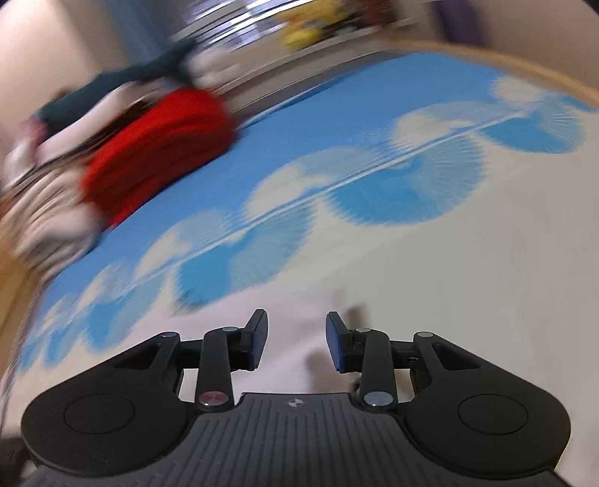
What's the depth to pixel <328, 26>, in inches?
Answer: 39.2 in
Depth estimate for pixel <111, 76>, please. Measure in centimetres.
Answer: 71.8 cm
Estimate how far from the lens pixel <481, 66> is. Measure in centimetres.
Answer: 51.4 cm
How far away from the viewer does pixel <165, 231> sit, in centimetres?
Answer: 59.0 cm
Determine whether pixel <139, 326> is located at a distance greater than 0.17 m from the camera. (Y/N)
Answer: Y
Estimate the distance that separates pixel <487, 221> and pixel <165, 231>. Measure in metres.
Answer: 0.615 m
